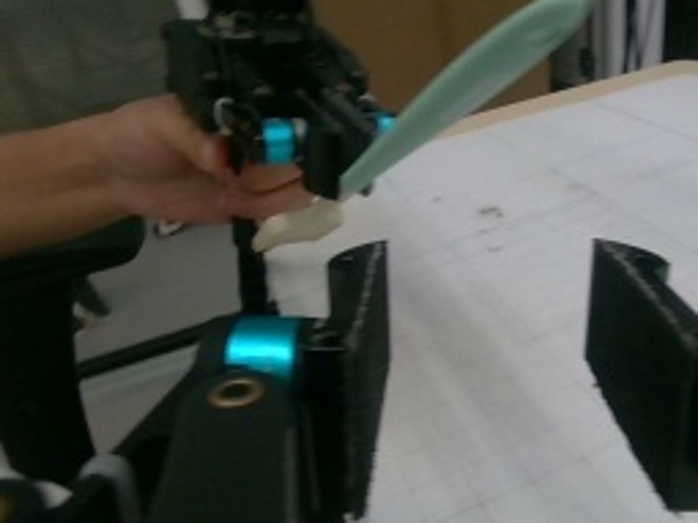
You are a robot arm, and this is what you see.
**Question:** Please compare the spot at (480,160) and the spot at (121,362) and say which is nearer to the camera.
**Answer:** spot at (480,160)

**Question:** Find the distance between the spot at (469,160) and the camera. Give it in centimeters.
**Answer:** 54

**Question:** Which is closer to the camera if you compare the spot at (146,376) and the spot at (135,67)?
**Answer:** spot at (146,376)

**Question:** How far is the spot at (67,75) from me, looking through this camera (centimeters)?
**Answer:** 233

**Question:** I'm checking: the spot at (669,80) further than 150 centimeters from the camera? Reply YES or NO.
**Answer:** NO.

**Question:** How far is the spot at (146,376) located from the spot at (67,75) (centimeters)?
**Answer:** 140

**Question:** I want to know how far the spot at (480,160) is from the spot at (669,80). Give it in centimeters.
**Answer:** 27

